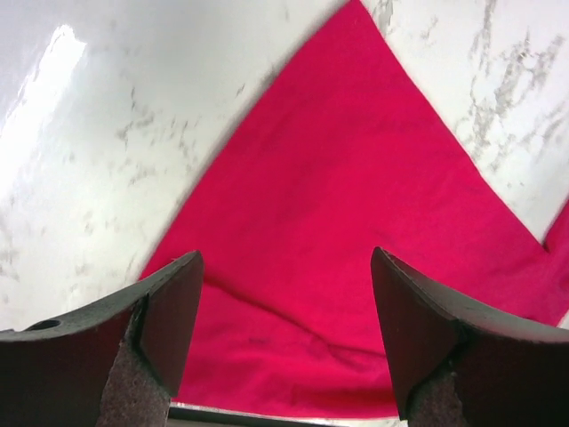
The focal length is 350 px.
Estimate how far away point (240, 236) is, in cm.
26.5
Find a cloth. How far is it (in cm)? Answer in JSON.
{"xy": [342, 165], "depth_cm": 27.8}
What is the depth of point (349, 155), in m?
0.277
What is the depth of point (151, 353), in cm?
9.3
